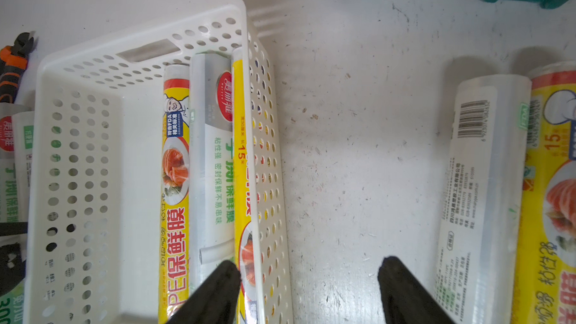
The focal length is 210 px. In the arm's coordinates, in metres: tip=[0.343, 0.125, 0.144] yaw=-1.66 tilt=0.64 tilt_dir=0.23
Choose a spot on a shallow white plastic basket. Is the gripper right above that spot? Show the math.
Shallow white plastic basket: at (94, 203)
Spot straight below the gripper: (334, 222)
Gap right in the picture ≈ -0.292 m
Gap up in the picture ≈ 0.012 m
Picture right, in the arm's axes = (cos(yaw), sin(yaw)) = (cos(-1.66), sin(-1.66)) = (-0.089, -0.996)
Picture up, in the arm's axes = (-sin(yaw), cos(yaw)) = (0.996, -0.089)
Move = gap right × picture right + gap up × picture up = -0.292 × (-0.089, -0.996) + 0.012 × (0.996, -0.089) = (0.038, 0.290) m
New position = tip + move = (0.343, 0.125) + (0.038, 0.290) = (0.381, 0.415) m
Length of the move = √(0.038² + 0.290²) = 0.292 m
Lined up (within 0.02 m)? 0.292 ≥ 0.02, so no
